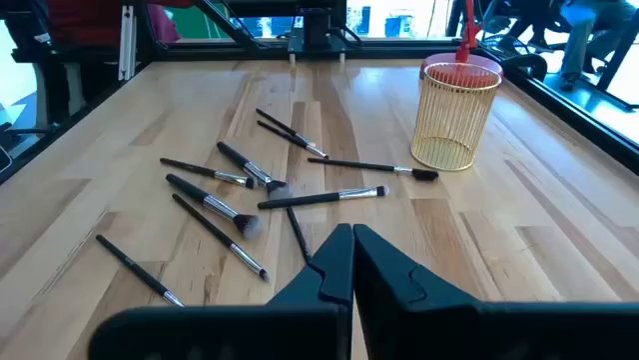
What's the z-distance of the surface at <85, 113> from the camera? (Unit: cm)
48.0 cm
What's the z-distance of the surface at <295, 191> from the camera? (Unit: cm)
34.5 cm
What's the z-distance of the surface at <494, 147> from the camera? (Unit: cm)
41.9 cm
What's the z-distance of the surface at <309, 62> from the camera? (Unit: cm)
68.2 cm
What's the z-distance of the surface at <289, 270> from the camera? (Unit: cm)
26.4 cm
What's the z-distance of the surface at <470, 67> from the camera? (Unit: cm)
36.9 cm
